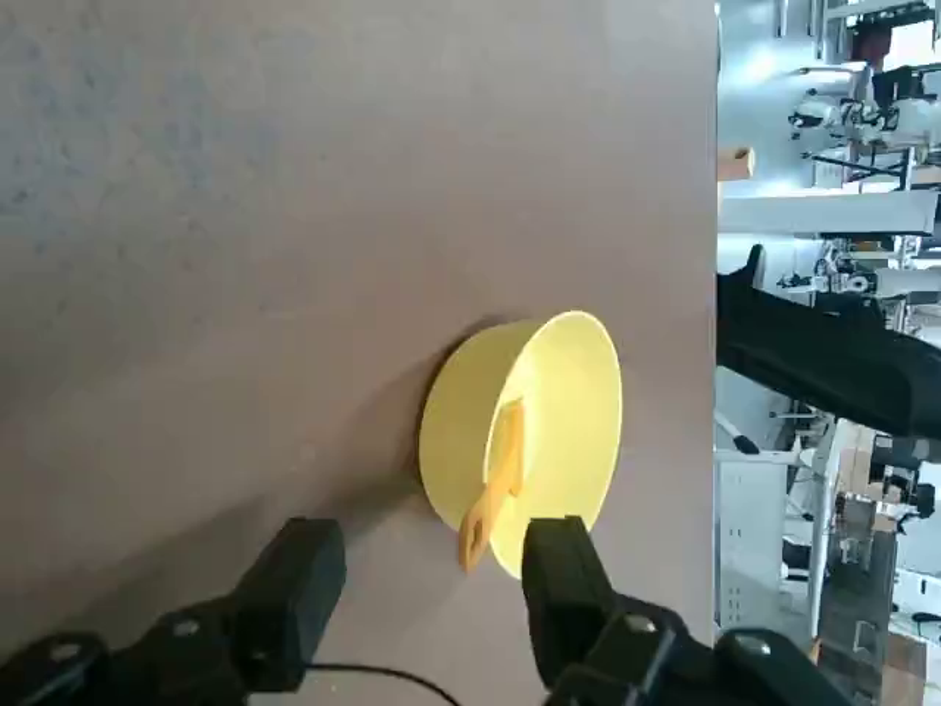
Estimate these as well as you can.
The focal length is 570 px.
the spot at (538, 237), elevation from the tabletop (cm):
0.0
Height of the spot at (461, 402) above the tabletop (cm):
2.4
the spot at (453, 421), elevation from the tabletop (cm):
2.3
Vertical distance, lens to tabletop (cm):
15.9
